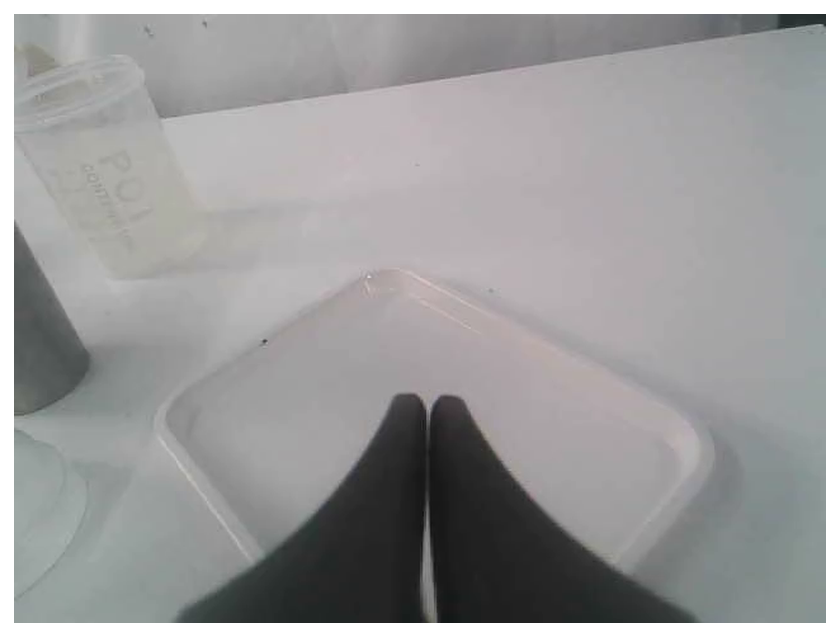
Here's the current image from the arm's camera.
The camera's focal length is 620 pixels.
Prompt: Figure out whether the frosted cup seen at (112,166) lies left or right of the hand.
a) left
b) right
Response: a

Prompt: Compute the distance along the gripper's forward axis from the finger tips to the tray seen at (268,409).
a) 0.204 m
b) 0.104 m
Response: a

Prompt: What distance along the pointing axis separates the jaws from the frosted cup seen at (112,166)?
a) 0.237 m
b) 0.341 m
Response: b

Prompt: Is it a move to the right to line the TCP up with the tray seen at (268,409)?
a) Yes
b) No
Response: b

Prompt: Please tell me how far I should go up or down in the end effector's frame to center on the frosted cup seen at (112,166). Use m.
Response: 0.003 m up.

